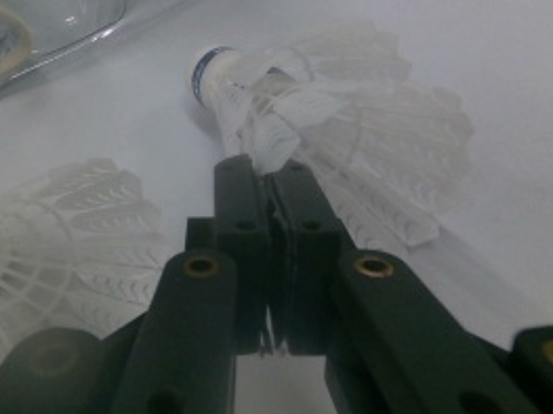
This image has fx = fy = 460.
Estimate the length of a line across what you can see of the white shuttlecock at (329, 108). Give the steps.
Real size: about 7.9 cm
Edges: (252, 54), (452, 194)
Size in the image = sqrt((452 - 252)^2 + (194 - 54)^2) = 244 px
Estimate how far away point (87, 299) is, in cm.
14.3
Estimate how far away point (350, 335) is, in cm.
6.3
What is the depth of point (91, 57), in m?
0.231
